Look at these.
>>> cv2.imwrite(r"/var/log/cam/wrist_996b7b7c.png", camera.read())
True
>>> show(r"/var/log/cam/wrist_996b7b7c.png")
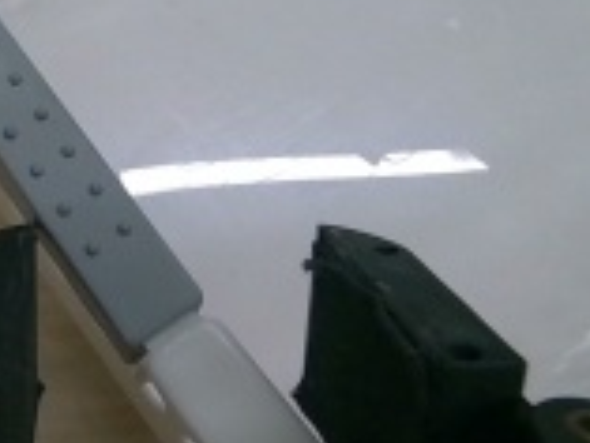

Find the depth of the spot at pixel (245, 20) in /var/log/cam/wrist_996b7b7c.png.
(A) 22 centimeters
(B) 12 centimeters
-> A
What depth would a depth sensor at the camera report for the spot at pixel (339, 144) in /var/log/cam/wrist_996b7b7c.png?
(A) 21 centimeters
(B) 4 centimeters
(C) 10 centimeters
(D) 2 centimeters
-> A
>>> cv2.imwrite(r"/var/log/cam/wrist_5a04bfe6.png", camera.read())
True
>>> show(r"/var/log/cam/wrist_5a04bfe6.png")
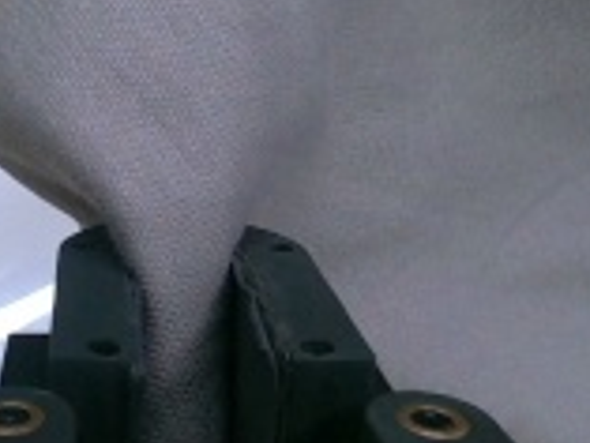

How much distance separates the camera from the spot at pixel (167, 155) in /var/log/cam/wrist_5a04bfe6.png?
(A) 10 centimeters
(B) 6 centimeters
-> A
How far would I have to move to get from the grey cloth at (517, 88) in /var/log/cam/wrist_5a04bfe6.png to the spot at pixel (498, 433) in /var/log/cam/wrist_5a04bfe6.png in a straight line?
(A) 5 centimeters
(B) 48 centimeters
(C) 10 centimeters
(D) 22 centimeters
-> C
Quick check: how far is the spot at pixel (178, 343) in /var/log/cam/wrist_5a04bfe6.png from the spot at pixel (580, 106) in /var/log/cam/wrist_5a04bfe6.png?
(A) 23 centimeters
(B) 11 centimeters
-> B
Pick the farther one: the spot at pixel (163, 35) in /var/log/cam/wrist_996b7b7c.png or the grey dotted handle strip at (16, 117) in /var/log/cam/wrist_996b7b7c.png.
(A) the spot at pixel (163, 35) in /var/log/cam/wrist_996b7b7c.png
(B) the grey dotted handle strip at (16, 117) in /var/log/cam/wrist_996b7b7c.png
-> A
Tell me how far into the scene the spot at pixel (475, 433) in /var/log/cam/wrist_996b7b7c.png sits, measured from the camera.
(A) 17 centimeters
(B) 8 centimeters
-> B
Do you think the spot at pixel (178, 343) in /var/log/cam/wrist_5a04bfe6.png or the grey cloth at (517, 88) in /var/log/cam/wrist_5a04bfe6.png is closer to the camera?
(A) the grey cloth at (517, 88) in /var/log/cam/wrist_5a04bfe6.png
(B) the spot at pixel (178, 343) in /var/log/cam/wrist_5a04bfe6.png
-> B
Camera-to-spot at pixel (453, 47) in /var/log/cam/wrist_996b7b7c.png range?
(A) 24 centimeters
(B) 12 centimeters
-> A
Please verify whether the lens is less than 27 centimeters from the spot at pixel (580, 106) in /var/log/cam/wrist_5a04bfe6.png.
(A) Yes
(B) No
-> A
